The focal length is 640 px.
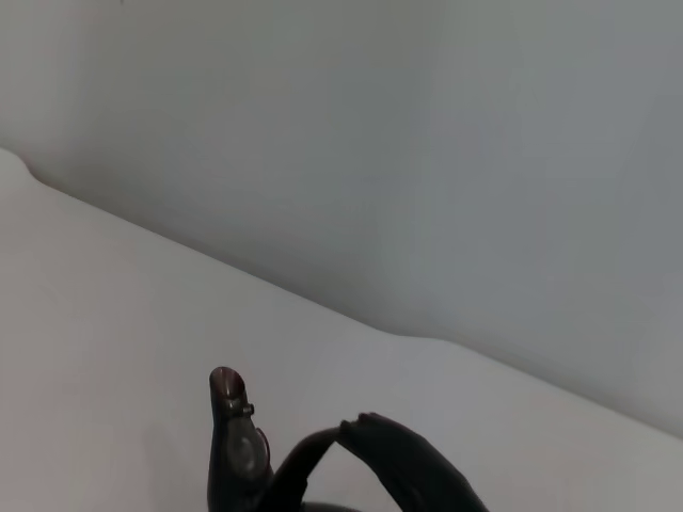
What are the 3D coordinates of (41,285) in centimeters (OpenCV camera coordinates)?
(-19.9, 1.8, 42.3)

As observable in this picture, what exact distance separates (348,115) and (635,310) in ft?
0.75

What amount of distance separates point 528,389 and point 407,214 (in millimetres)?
146

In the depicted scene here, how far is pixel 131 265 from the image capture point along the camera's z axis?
46.4 cm

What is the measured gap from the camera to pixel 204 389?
1.235 feet

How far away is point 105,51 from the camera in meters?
0.49

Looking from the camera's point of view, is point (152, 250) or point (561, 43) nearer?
point (561, 43)

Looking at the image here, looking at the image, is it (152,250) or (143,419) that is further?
(152,250)

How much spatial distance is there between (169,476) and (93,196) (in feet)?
1.01

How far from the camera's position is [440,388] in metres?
0.42

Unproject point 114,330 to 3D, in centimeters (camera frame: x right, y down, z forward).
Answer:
(-14.5, 4.5, 40.3)

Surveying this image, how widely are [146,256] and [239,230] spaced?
0.07 m

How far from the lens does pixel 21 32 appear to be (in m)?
0.51

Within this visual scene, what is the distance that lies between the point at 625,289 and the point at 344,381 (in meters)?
0.19

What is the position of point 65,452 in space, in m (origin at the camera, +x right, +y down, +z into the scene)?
(-0.138, 0.095, 0.319)

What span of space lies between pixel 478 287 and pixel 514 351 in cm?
5.7

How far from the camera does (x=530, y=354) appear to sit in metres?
0.47

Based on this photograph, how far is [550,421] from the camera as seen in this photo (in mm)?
422

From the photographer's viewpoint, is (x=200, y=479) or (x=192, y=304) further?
(x=192, y=304)

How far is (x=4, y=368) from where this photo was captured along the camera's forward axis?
0.35 m

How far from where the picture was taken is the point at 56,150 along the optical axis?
1.791 ft
